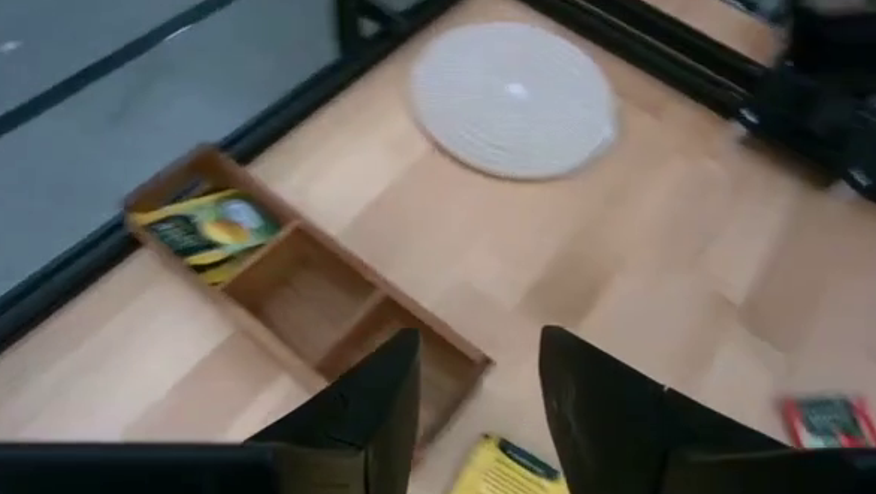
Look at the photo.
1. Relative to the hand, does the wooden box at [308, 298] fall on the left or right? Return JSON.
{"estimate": "left"}
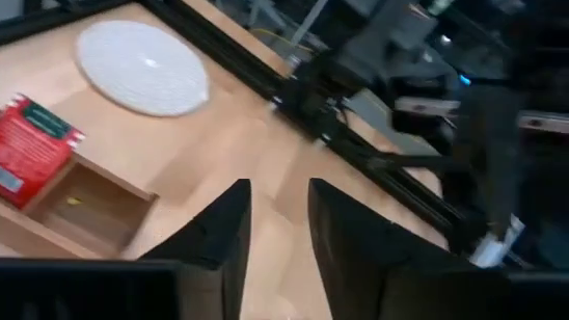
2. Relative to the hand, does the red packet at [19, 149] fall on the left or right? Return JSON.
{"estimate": "left"}
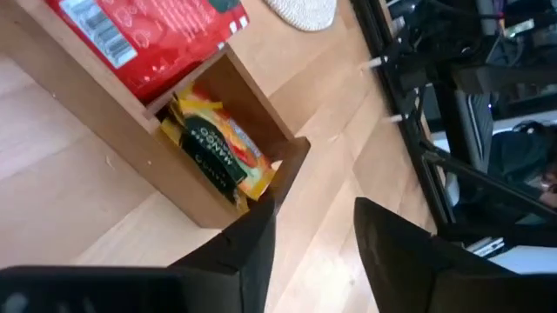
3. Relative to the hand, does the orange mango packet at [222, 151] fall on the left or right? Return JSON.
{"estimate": "left"}
